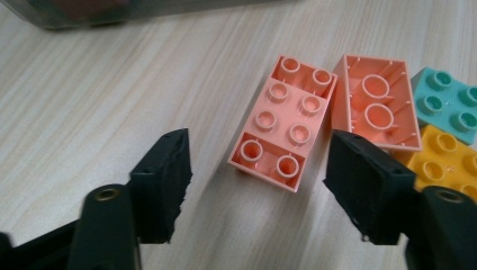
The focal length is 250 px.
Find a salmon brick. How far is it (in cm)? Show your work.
Position in the image: (281, 127)
Edges: (254, 107), (317, 134)
Size in pixels = sqrt((317 - 254)^2 + (134 - 107)^2) = 69 px
Real size ≈ 3.2 cm
Depth = focal length * real size / size in pixels = 250 * 3.2 / 69 = 11.6 cm
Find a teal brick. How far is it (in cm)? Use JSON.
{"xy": [447, 101], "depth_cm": 12.0}
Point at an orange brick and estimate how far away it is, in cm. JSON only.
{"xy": [444, 161], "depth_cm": 10.8}
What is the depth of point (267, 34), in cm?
15.5
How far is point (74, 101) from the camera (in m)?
0.135
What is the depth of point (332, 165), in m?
0.091
